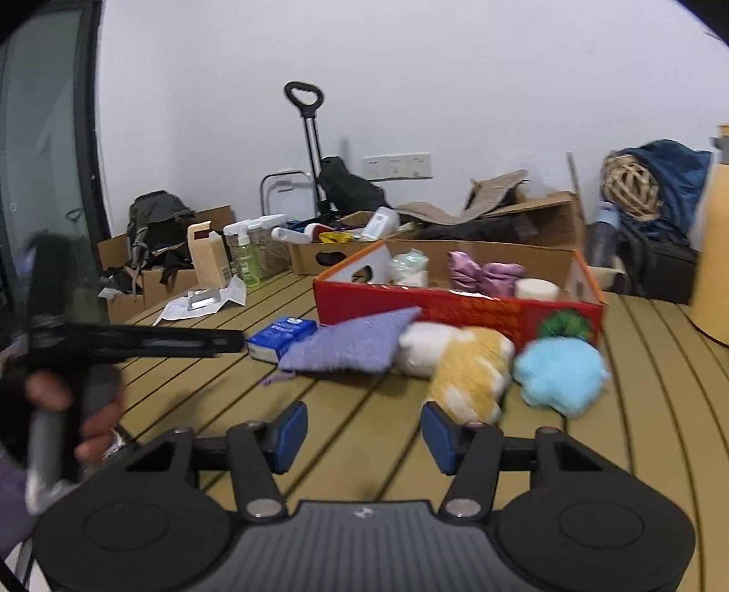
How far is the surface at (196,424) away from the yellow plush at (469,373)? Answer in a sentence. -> The 3D distance between the surface at (196,424) and the yellow plush at (469,373) comes to 0.246 metres.
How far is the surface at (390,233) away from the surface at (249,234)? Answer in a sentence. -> The 3D distance between the surface at (390,233) and the surface at (249,234) comes to 0.273 metres.
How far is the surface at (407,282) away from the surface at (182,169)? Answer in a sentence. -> The 3D distance between the surface at (407,282) and the surface at (182,169) comes to 1.623 metres.
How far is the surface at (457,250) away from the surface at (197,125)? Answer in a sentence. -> The 3D distance between the surface at (457,250) and the surface at (197,125) comes to 1.543 metres.
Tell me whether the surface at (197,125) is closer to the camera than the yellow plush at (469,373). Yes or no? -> No.
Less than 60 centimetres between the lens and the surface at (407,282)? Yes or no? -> Yes.
